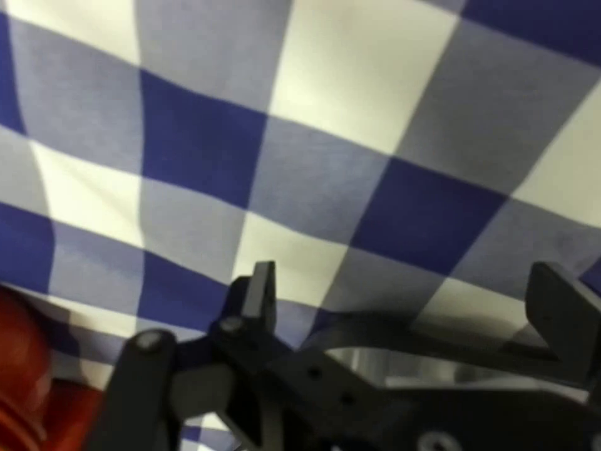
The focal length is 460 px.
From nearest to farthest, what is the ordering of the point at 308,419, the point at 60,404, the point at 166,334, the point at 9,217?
the point at 308,419, the point at 166,334, the point at 9,217, the point at 60,404

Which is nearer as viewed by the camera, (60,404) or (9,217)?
(9,217)

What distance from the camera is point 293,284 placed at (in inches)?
7.52

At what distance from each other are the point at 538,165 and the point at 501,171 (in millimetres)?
10

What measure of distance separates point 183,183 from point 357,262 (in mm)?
70

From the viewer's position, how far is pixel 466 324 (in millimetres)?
190

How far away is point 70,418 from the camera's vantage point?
0.289m

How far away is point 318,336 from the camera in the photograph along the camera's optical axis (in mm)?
188

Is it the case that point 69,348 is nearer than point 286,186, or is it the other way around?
point 286,186

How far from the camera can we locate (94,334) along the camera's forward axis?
0.252 metres

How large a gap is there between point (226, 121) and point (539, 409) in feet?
0.364

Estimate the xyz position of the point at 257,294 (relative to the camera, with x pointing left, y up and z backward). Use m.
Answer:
(0.012, -0.020, -0.132)

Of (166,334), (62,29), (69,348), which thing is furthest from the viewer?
(69,348)

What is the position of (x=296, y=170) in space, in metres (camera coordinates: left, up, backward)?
(0.001, 0.018, -0.150)

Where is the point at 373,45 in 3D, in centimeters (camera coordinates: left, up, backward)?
(-1.9, 4.6, -11.7)

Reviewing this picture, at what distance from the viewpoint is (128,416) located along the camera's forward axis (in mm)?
86

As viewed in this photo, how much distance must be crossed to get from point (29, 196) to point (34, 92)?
2.09 inches

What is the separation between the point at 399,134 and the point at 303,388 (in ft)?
0.261

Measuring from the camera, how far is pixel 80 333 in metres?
0.255

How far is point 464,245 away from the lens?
0.159 meters

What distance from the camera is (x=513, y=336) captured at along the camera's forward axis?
189mm

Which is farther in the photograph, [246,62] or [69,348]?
[69,348]

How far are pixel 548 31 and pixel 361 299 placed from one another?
0.118 metres
